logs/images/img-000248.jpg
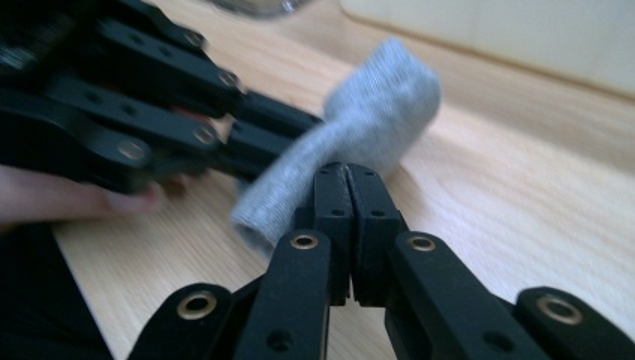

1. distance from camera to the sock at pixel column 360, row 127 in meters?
0.095
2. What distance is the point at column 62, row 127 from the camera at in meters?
0.075
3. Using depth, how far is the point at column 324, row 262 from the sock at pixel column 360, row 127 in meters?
0.046
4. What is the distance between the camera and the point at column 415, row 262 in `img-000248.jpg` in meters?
0.064
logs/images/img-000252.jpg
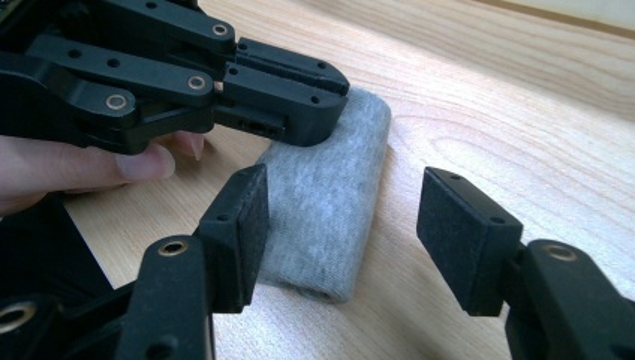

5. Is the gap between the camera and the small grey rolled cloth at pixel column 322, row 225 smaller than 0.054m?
No
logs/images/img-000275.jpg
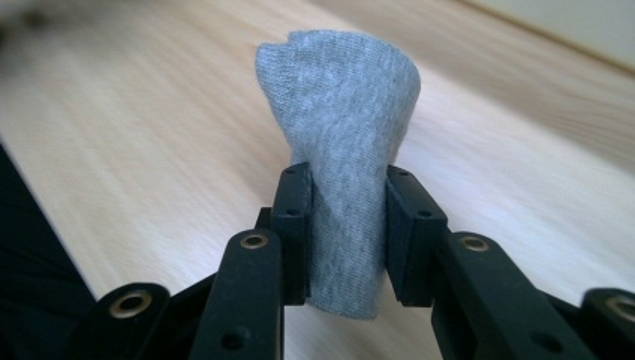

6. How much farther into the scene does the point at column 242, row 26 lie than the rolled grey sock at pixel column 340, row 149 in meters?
0.103
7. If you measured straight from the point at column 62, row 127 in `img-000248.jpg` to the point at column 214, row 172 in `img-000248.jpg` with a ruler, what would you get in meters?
0.093
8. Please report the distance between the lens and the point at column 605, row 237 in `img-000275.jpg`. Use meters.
0.116
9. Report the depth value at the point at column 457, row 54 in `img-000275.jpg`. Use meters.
0.159
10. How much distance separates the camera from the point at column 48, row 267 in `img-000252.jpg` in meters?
0.216
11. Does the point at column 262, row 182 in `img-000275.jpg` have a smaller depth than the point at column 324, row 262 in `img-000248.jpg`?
No
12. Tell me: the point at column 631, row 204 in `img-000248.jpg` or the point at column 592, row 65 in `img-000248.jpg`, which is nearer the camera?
point at column 631, row 204 in `img-000248.jpg`
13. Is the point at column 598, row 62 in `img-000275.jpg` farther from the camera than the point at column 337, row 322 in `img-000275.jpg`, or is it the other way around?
point at column 598, row 62 in `img-000275.jpg`
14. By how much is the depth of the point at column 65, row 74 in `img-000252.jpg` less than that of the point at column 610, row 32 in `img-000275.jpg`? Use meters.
0.044
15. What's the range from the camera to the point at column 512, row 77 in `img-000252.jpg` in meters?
0.142
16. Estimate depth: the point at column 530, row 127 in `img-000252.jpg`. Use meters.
0.129
